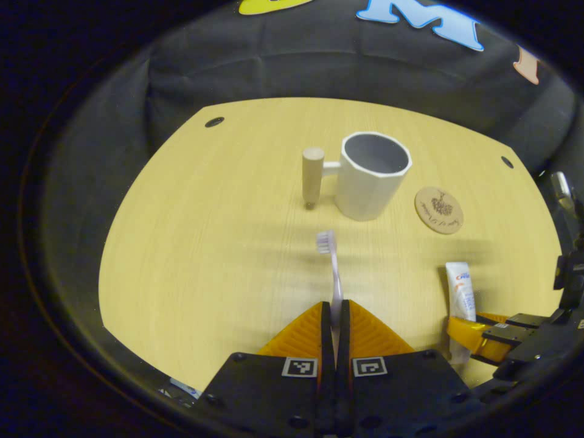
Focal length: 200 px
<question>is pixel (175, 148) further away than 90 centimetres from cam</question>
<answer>no</answer>
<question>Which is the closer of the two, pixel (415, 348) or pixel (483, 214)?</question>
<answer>pixel (415, 348)</answer>
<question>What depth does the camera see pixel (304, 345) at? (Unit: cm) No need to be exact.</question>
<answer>Looks like 8 centimetres.</answer>
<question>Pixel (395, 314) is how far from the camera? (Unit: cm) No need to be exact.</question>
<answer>It's 19 centimetres away.</answer>
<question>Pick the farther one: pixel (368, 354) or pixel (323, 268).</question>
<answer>Looks like pixel (323, 268).</answer>
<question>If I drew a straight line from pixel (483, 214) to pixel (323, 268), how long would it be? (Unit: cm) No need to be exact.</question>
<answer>Best guess: 33 centimetres.</answer>
